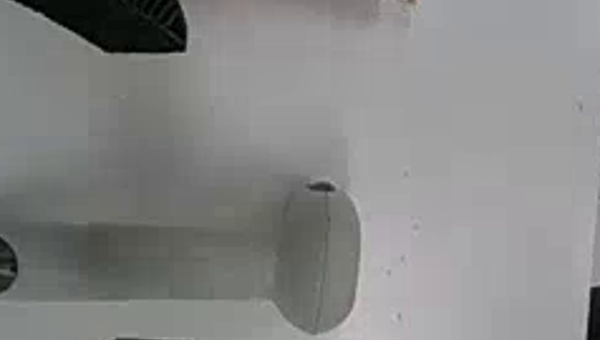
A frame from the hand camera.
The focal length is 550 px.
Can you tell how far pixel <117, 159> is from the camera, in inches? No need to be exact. Looks like 10 in.
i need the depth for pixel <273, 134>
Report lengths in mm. The depth is 290 mm.
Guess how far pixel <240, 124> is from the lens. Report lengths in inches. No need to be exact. About 11 in from the camera.
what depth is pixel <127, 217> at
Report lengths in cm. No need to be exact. 26 cm, roughly.
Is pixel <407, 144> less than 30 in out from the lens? yes
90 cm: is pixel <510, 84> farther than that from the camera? no
